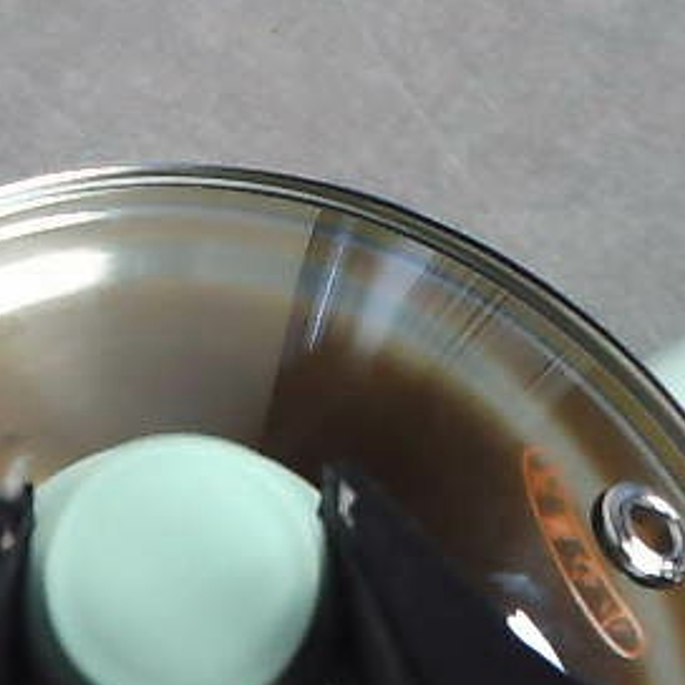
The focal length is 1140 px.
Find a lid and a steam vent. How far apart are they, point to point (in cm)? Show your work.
Lid: pixel (112, 384), depth ≈ 17.1 cm
Steam vent: pixel (648, 530), depth ≈ 15.0 cm
Offset across the image ≈ 7.3 cm
Depth offset = 17.1 - 15.0 = 2.1 cm
Straight-line distance = √(offset across the image² + depth offset²) = √(7.3² + 2.1²) = 7.6 cm
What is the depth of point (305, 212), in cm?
17.9
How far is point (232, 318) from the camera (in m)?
0.175
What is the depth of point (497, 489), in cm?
15.8
